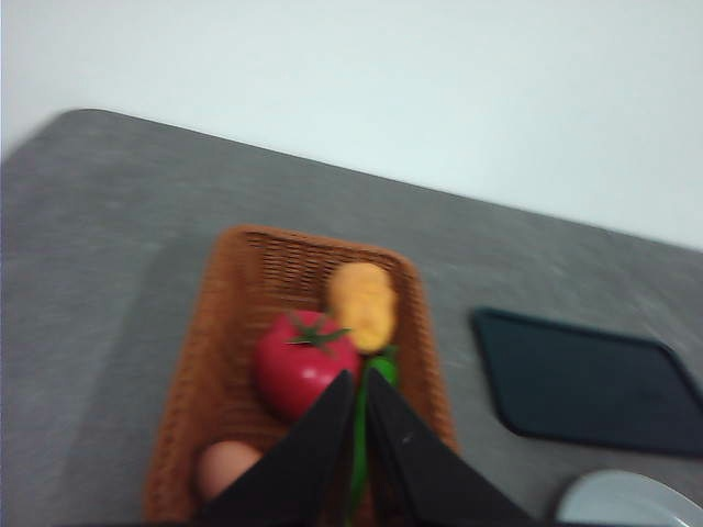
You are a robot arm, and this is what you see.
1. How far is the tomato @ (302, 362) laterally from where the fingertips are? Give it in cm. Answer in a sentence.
It comes to 4.1 centimeters to the left.
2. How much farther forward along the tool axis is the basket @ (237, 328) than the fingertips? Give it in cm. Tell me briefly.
Still 28.7 centimeters.
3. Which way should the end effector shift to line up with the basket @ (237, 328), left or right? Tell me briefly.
Going by the photo, left.
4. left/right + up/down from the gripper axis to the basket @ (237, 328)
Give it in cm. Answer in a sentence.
It's 10.9 centimeters to the left and 13.7 centimeters down in the gripper's frame.
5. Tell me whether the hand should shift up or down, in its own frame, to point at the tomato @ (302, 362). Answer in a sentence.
Go down.
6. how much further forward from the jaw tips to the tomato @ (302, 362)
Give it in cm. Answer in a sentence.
I'd say 20.0 centimeters.
